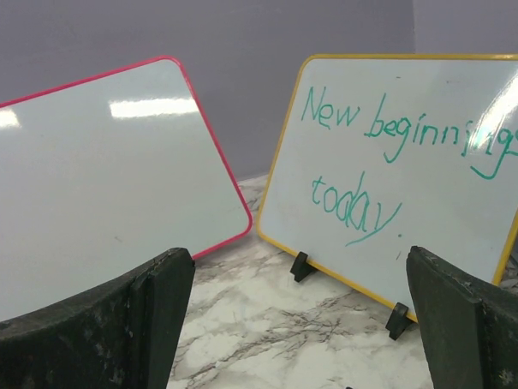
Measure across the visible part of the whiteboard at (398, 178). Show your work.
Physical size: about 27.7 cm
Edges: (360, 290), (441, 56)
Size in pixels = sqrt((441 - 360)^2 + (290 - 56)^2) = 248 px
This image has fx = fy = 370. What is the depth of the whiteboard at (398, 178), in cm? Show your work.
Depth = focal length * physical size / size in pixels = 370 * 27.7 / 248 = 41.3 cm
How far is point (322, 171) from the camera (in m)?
0.497
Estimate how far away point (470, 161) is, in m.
0.367
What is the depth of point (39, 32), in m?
0.561
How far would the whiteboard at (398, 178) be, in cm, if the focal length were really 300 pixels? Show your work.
Depth = focal length * physical size / size in pixels = 300 * 27.7 / 248 = 33.5 cm
